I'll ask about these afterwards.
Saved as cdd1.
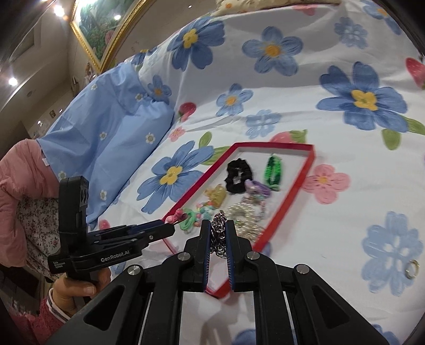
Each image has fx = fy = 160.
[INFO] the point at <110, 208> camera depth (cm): 54
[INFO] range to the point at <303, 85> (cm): 37
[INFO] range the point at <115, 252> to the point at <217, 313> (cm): 13
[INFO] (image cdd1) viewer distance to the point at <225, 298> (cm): 17
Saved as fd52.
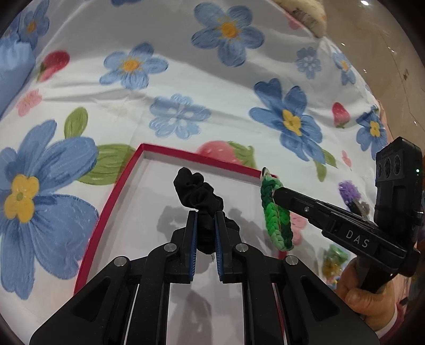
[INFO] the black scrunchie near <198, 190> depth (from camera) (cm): 13
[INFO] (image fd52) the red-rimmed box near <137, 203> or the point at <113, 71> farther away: point at <113, 71>
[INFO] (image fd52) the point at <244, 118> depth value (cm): 32
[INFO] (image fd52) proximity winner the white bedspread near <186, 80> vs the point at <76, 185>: point at <76, 185>
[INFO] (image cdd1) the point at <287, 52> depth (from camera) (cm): 33
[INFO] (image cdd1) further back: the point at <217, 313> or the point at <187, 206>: point at <187, 206>
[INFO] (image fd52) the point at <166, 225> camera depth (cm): 18
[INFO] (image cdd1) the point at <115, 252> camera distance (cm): 13
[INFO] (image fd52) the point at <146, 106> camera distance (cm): 27
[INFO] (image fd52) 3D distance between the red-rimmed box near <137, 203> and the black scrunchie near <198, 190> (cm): 10
